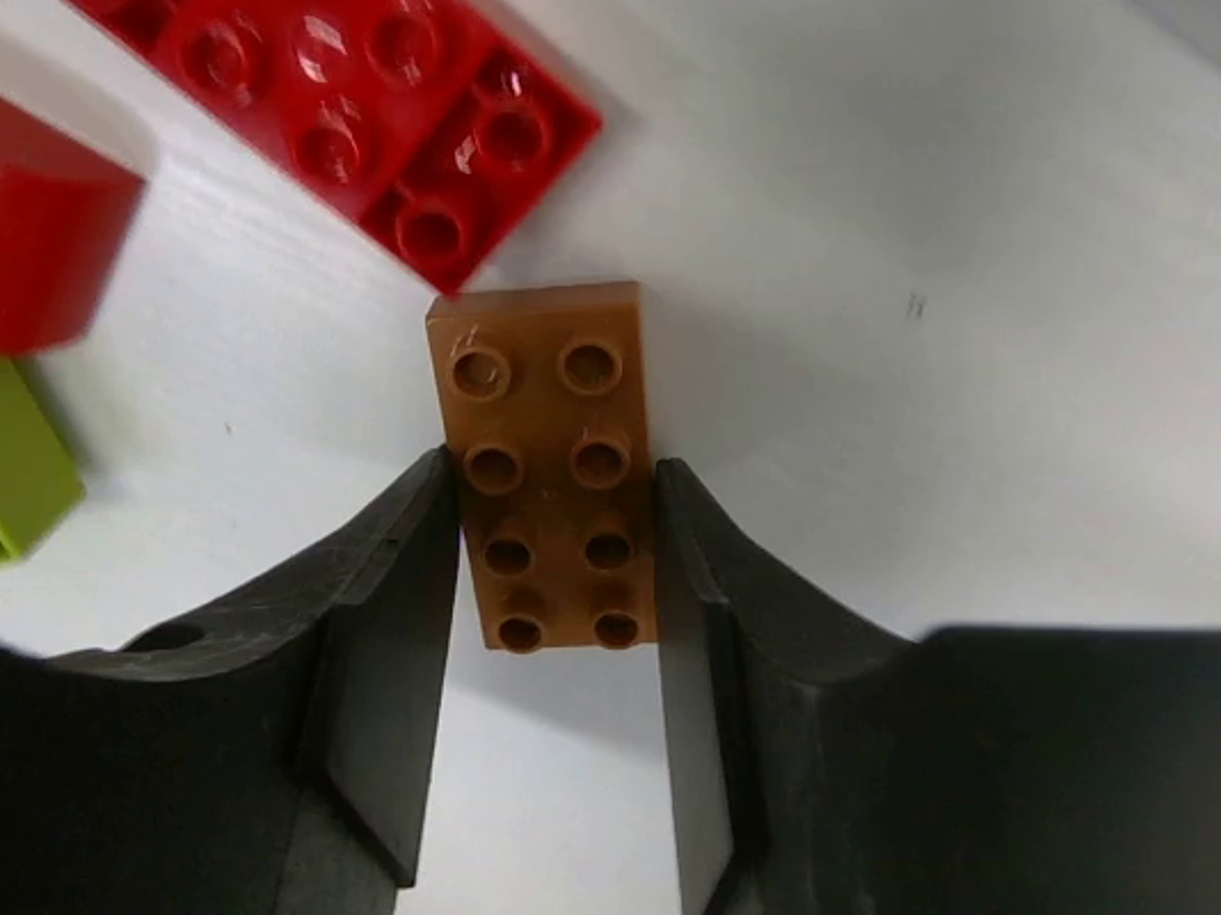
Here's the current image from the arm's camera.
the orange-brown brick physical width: 2.9 centimetres.
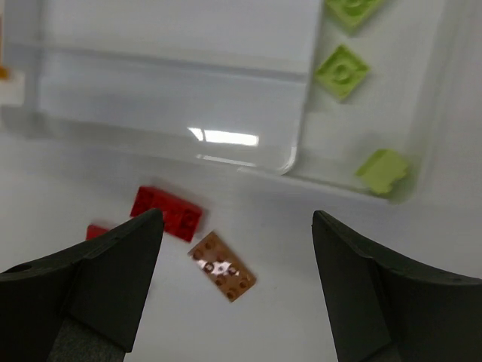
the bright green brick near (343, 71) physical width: 3.4 centimetres.
